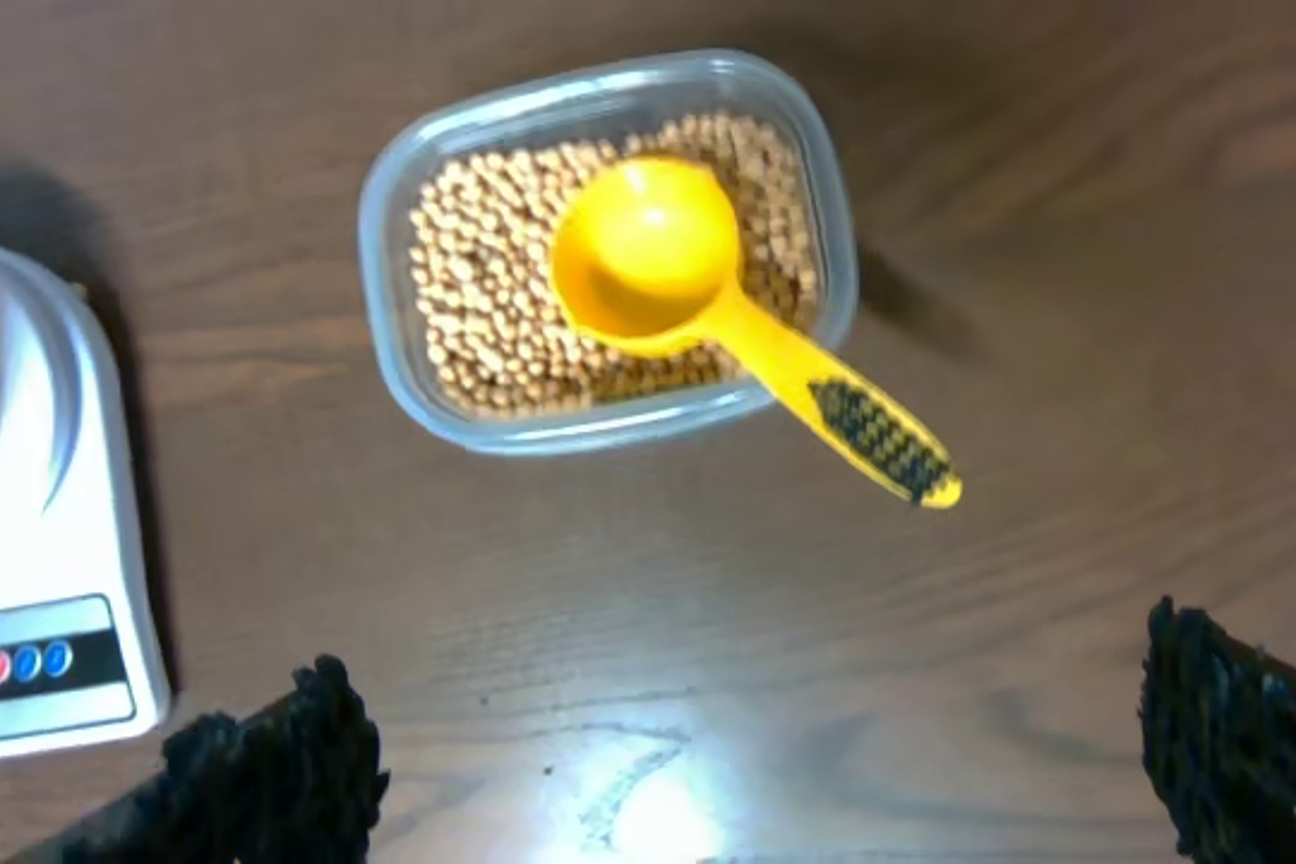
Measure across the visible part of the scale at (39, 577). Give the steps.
Actual size ~ 19.6 cm
Edge pixels: (69, 284), (69, 747)
Apparent size = 747 - 284 = 463 px
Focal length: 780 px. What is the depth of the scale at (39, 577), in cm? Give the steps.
Depth = focal length * actual size / apparent size = 780 * 19.6 / 463 = 33.0 cm
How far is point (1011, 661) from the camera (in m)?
0.305
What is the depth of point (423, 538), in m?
0.328
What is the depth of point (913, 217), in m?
0.315
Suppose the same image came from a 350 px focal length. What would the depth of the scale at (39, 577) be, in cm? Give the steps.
Depth = focal length * actual size / apparent size = 350 * 19.6 / 463 = 14.8 cm
